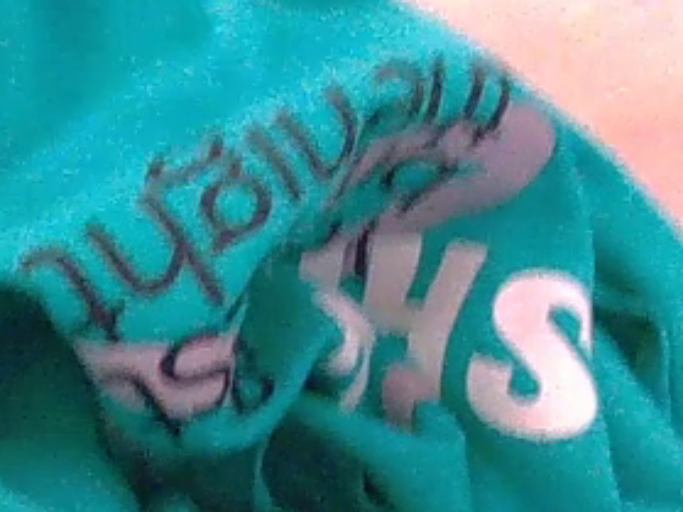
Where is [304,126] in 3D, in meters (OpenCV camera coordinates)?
(-0.006, -0.020, 0.152)

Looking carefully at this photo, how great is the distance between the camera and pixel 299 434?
0.165 m

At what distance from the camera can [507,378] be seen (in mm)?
179

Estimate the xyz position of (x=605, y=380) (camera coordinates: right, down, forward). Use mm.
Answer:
(50, 24, 188)

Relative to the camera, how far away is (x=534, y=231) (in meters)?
0.196

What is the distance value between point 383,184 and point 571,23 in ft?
0.522

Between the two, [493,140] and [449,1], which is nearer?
[493,140]

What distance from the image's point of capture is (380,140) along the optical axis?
0.166m

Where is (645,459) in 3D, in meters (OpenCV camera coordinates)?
(0.056, 0.038, 0.181)

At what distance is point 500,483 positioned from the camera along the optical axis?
6.76 inches

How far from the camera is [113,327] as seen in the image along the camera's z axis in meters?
0.136

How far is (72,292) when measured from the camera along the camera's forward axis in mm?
135

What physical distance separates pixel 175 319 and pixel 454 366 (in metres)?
0.063

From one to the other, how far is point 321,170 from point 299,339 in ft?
0.097

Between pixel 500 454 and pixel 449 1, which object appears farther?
pixel 449 1

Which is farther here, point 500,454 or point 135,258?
point 500,454

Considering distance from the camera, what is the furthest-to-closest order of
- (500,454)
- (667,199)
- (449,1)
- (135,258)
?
(449,1)
(667,199)
(500,454)
(135,258)

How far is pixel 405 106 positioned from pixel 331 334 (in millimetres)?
40

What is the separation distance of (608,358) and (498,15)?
0.163 metres

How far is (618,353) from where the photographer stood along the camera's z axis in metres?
0.200

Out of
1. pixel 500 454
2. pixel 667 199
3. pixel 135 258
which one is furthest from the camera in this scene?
pixel 667 199

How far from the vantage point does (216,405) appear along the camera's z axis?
146 mm

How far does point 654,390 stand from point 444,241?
0.051 meters
